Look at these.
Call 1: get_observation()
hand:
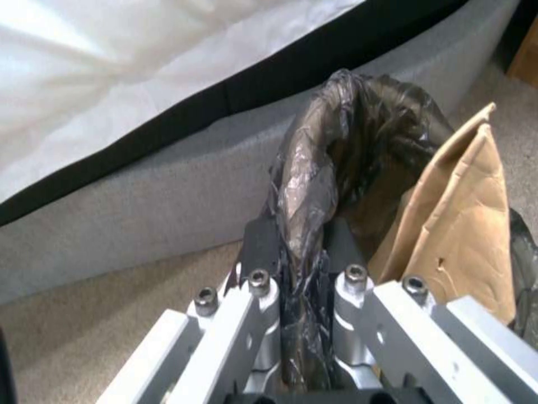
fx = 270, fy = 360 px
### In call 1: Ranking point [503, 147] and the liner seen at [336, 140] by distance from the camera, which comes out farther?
point [503, 147]

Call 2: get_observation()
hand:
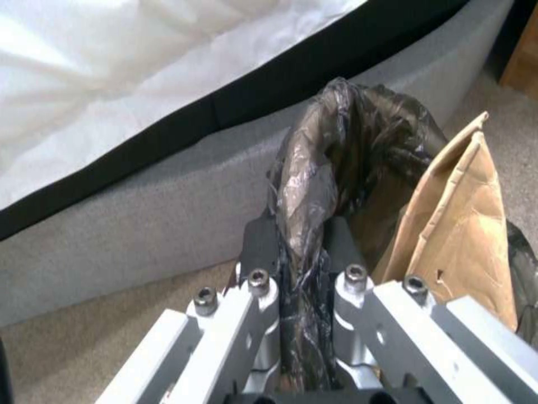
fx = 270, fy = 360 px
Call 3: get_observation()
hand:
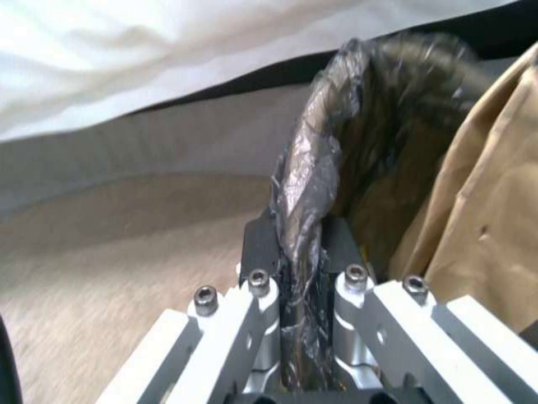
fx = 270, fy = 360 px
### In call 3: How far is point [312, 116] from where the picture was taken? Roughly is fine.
~13 centimetres

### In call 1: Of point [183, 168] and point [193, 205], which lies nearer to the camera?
point [183, 168]

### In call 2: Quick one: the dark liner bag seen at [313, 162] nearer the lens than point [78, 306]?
yes

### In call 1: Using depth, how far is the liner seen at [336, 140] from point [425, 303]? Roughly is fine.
~8 centimetres

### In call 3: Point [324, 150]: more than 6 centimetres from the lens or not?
yes

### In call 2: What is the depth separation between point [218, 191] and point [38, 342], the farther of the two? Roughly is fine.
~11 centimetres

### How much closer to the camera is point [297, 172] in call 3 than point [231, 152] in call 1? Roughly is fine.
26 centimetres

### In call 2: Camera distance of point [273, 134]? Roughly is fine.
~36 centimetres

